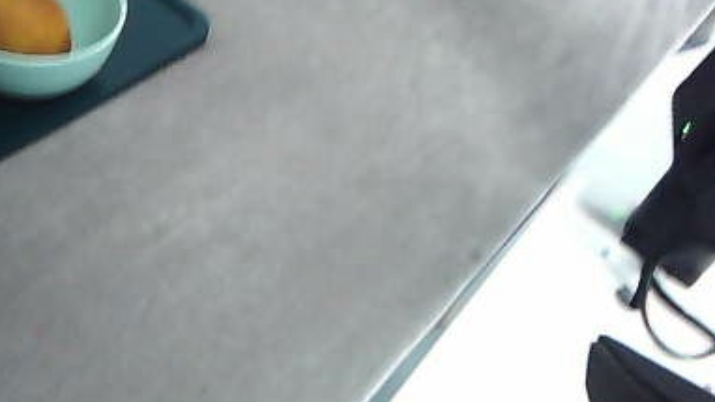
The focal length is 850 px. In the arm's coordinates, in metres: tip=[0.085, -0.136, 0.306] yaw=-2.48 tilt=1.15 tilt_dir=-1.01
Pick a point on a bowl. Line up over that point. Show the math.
Bowl: pixel (40, 75)
Going straight down, the gripper lands: below the image
Error right in the image ≈ -0.091 m
Error up in the image ≈ 0.339 m
Image right, in the arm's axes = (cos(yaw), sin(yaw)) = (cos(-2.48), sin(-2.48)) = (-0.789, -0.614)
Image up, in the arm's axes = (-sin(yaw), cos(yaw)) = (0.614, -0.789)
Move = error right × image right + error up × image up = -0.091 × (-0.789, -0.614) + 0.339 × (0.614, -0.789) = (0.280, -0.212) m
New position = tip + move = (0.085, -0.136) + (0.280, -0.212) = (0.365, -0.348) m
Distance to move = √(0.280² + (-0.212)²) = 0.351 m
Lined up before the move (within 0.02 m)? 0.351 ≥ 0.02, so no
